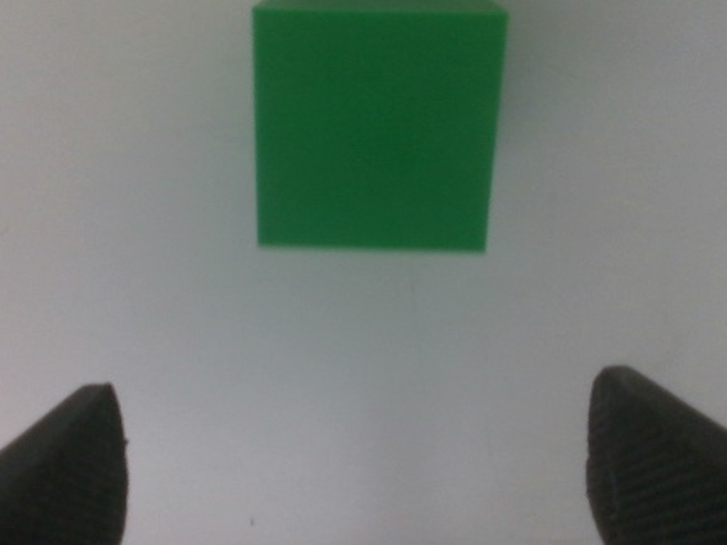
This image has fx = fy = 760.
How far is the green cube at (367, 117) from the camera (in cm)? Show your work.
Actual size ≈ 4.7 cm
Edges: (254, 114), (497, 122)
Size in the image = √((497 − 254)² + (122 − 114)²) = 243 px
Distance from the camera = focal length × actual size ÷ size in the image = 760 × 4.7 ÷ 243 = 14.7 cm
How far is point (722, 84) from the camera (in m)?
0.195
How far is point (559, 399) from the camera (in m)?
0.232
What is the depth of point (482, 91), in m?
0.146
